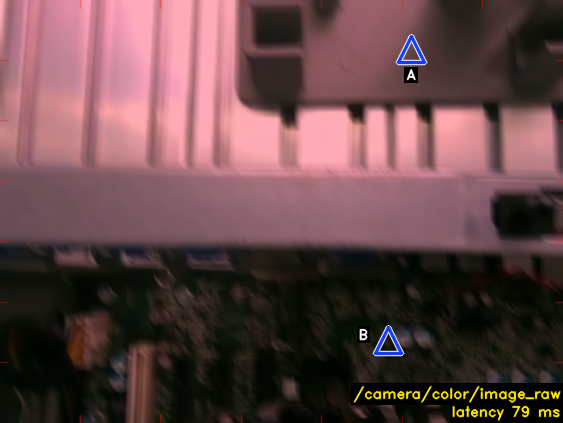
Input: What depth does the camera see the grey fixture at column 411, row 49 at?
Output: 0.268 metres.
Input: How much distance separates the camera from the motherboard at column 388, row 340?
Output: 0.231 metres.
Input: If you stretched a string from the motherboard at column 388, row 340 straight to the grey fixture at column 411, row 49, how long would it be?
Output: 0.167 metres.
